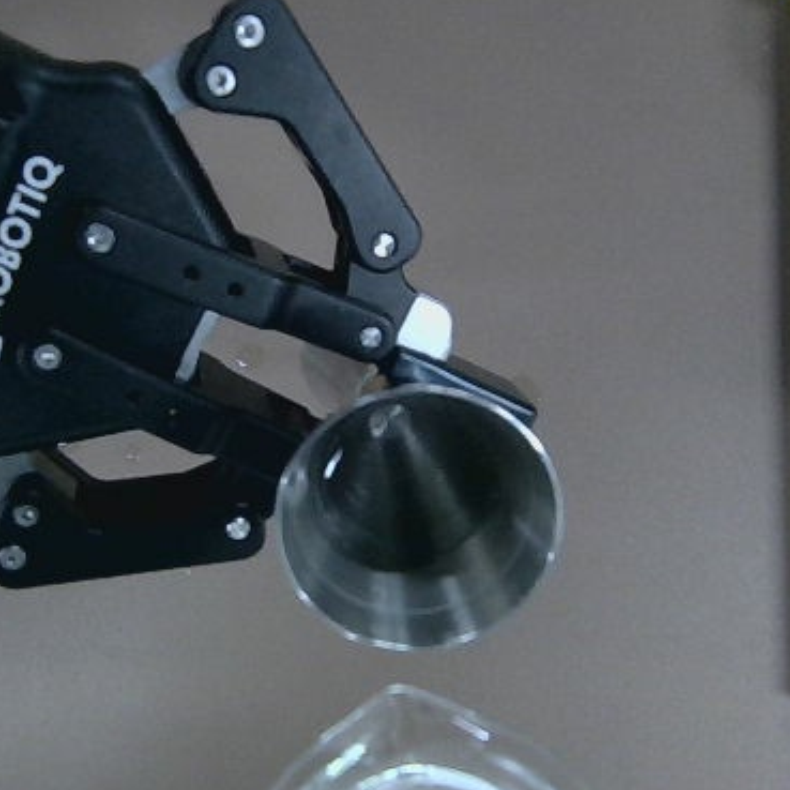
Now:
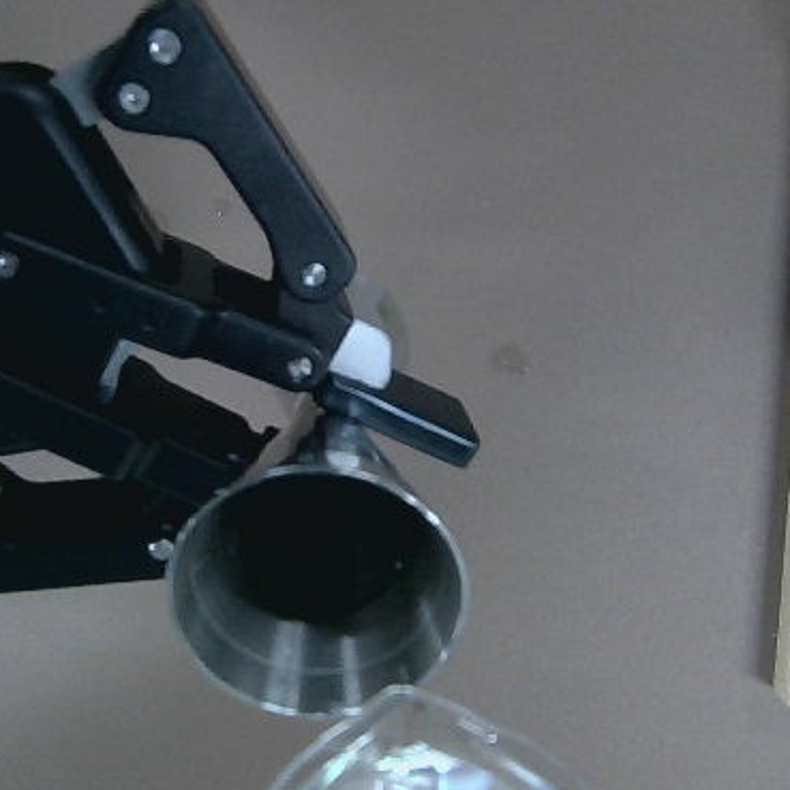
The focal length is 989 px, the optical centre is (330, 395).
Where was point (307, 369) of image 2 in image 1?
[376, 339]
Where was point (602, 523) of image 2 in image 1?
[623, 547]
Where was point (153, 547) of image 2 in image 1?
[231, 527]
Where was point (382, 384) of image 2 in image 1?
[444, 357]
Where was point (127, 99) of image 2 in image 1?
[214, 82]
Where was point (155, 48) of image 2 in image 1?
[241, 31]
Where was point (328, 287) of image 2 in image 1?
[397, 257]
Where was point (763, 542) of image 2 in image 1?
[781, 557]
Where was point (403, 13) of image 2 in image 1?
[402, 73]
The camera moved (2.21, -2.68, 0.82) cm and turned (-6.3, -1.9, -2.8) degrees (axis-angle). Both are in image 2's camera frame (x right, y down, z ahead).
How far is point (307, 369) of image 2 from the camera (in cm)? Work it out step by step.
In image 1: (376, 339)
Lens distortion: small
With the camera's turn undone = (376, 339) rotated by (6.3, 1.9, 2.8) degrees = (415, 232)
Shift in y = 232 - 369 = -137 px
Pixels from centre = 232 - 395 = -163 px
Depth = (focal length * move down - pixels from centre * move ahead) / shift = (989 * (-2.68) - (-163) * 0.82) / (-137) = (-2650.52 - (-133.66)) / (-137) = -2516.86 / (-137) = 18.4 cm
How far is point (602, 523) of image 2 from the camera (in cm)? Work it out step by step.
In image 1: (623, 547)
Lens distortion: small
With the camera's turn undone = (623, 547) rotated by (6.3, 1.9, 2.8) degrees = (650, 453)
Shift in y = 453 - 523 = -70 px
Pixels from centre = 453 - 395 = 58 px
Depth = (focal length * move down - pixels from centre * move ahead) / shift = (989 * (-2.68) - 58 * 0.82) / (-70) = (-2650.52 - 47.56) / (-70) = -2698.08 / (-70) = 38.5 cm
